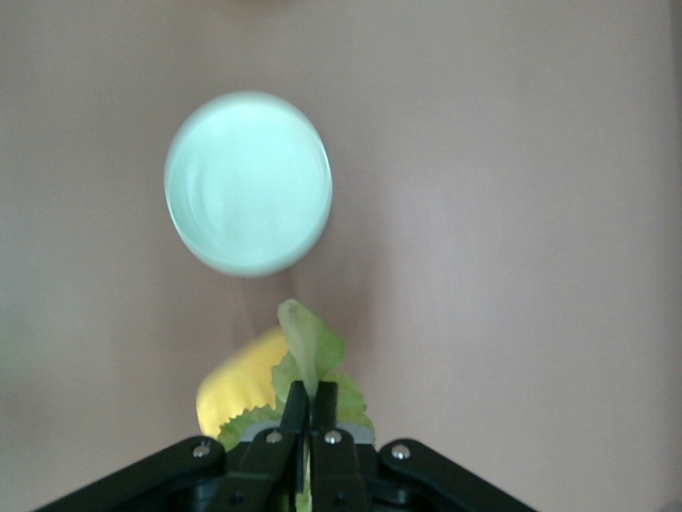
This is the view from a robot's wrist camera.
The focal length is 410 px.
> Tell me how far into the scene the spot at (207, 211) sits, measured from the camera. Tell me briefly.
From the viewpoint of this photo, the spot at (207, 211) is 49.8 cm away.
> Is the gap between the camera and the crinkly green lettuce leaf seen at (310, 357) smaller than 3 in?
No
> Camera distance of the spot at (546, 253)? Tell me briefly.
The camera is separated from the spot at (546, 253) by 45.5 cm.
